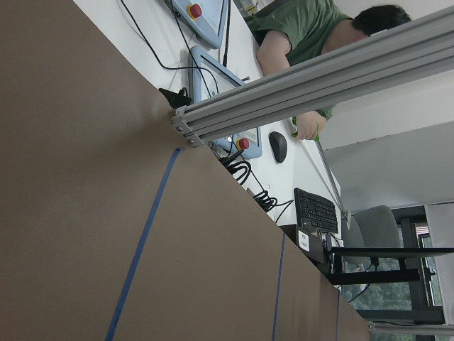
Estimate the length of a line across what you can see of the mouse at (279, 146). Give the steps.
Actual span ≈ 10.1 cm
Opposite edges: (275, 131), (283, 160)
Span in pixels = √((283 - 275)² + (160 - 131)²) = 30 px
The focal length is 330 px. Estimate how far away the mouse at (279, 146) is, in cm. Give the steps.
Distance = focal length × actual span / span in pixels = 330 × 10.1 / 30 = 111.1 cm
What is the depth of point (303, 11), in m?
1.148
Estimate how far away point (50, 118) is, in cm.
36.0
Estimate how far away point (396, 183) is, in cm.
253.1
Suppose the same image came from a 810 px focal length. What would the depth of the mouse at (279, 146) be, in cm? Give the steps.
Distance = focal length × actual span / span in pixels = 810 × 10.1 / 30 = 272.7 cm
